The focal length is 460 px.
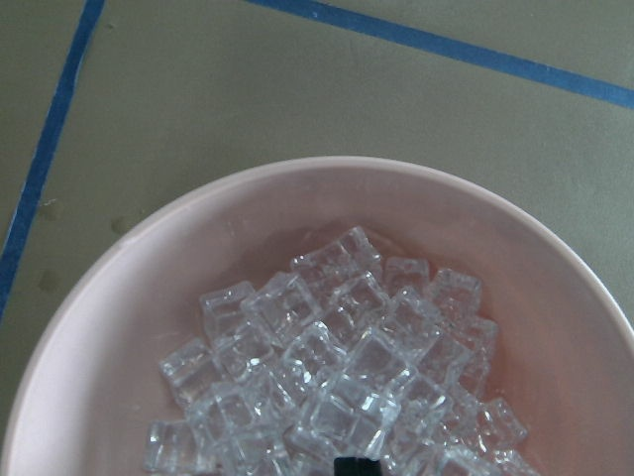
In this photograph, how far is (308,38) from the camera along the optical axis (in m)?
0.25

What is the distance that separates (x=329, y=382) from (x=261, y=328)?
36 millimetres

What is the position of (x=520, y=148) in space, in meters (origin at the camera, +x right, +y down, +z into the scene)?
(0.109, -0.048, 0.247)

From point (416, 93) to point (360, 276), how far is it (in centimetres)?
11.2

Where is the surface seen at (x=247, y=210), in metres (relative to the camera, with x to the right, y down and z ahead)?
(-0.025, -0.009, 0.160)

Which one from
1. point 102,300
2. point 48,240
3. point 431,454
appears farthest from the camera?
point 48,240

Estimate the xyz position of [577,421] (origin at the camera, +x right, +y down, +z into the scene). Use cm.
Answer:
(9.7, 7.0, 17.1)

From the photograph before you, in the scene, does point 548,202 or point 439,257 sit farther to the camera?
point 548,202

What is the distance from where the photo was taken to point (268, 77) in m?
0.24

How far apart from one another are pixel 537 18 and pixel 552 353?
0.603 ft

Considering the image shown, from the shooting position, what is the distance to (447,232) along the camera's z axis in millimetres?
174

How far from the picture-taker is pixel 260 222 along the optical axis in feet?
0.57

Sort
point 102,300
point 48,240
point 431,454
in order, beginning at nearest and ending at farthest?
point 102,300 → point 431,454 → point 48,240

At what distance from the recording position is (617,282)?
0.24 m

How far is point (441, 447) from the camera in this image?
18.7 cm

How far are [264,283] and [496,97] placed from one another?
160 millimetres

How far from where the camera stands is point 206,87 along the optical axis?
0.24m

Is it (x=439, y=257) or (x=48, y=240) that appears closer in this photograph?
(x=439, y=257)

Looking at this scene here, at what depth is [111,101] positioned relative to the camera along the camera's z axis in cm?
24.1

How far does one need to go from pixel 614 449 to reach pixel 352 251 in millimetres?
117

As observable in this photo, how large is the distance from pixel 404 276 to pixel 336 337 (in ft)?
0.13

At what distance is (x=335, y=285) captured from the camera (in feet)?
0.65

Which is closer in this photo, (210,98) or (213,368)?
(213,368)
